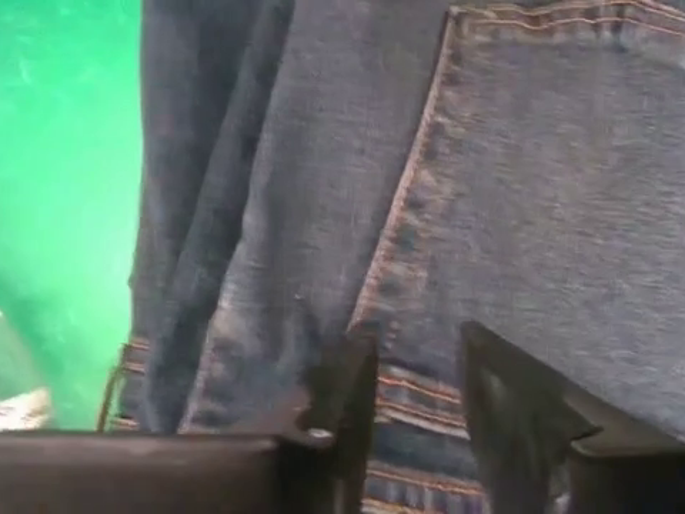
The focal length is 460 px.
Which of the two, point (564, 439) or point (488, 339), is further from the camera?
point (488, 339)

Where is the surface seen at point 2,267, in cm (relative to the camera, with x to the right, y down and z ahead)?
(-16.5, 0.5, 22.8)

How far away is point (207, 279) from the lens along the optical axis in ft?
0.540

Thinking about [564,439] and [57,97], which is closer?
[564,439]

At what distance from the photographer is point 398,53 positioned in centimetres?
16.4

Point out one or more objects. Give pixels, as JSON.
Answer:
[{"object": "waistband", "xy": [415, 400]}]

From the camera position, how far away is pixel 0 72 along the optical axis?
9.14 inches

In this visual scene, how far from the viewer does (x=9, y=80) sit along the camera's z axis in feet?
0.761

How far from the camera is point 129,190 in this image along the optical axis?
8.96 inches

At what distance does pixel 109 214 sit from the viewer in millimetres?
228

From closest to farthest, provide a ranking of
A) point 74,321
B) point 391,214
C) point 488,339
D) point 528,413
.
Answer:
point 528,413
point 488,339
point 391,214
point 74,321

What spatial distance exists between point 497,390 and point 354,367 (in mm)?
24

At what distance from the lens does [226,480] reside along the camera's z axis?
36 mm

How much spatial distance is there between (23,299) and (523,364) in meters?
0.238

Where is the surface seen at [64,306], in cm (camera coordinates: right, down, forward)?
(-13.4, 2.4, 22.6)

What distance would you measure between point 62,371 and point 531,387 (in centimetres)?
22.8

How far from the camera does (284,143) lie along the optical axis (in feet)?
0.536

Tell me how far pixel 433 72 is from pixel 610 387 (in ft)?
0.423
